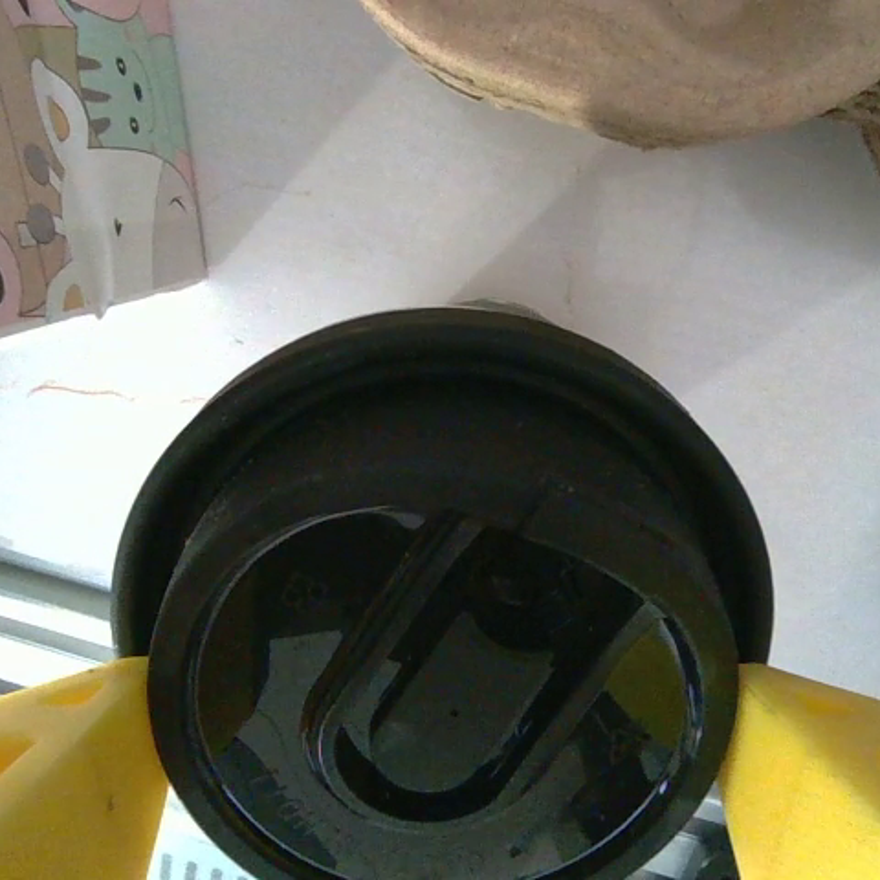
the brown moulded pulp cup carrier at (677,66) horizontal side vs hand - Right
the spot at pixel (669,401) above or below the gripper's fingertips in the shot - Above
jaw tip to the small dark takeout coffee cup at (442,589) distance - 21 mm
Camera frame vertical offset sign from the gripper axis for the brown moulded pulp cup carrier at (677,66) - Up
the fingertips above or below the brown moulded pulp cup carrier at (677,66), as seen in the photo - Below
